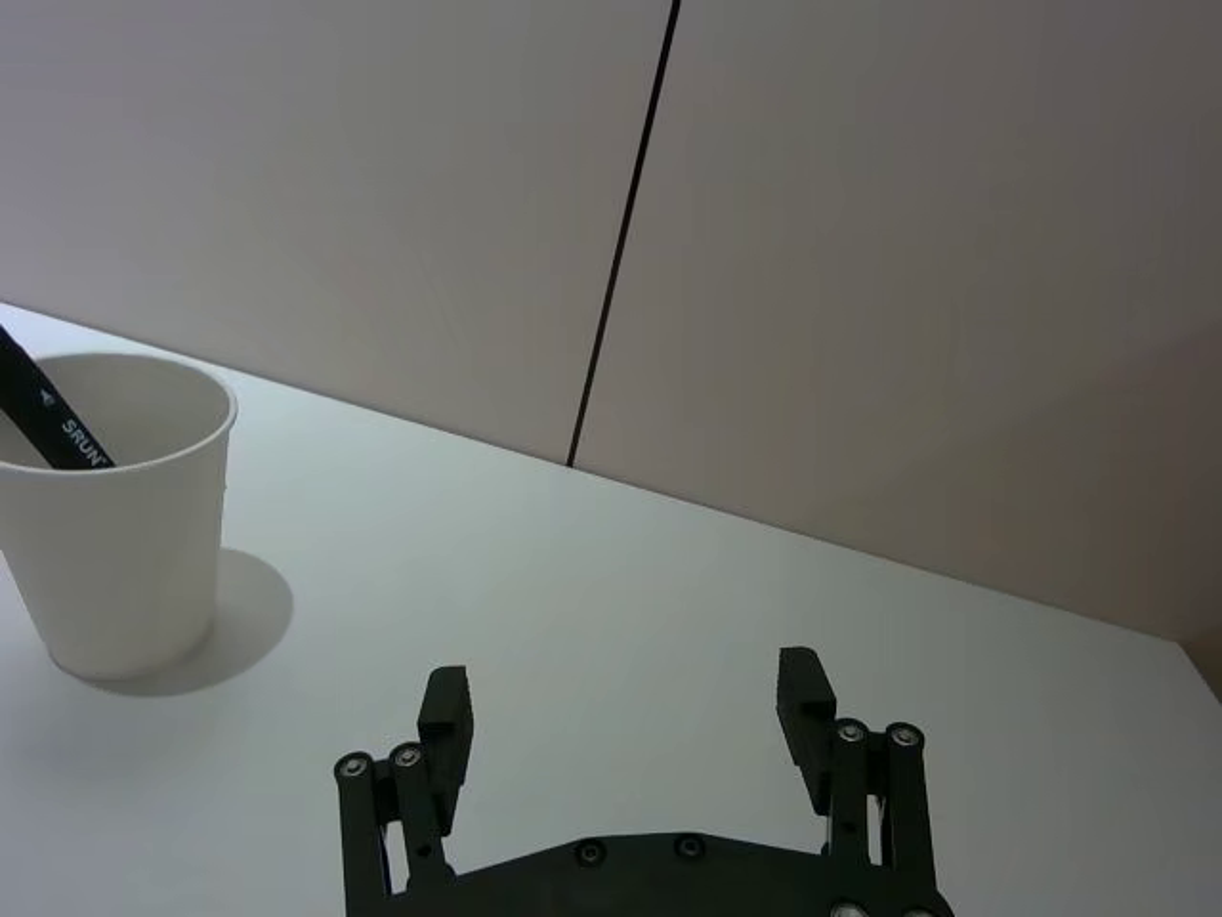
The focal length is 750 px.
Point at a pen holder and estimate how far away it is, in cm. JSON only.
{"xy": [115, 514], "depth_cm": 25.1}
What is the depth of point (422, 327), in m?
0.487
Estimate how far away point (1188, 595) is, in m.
0.462
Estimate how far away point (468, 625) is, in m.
0.380
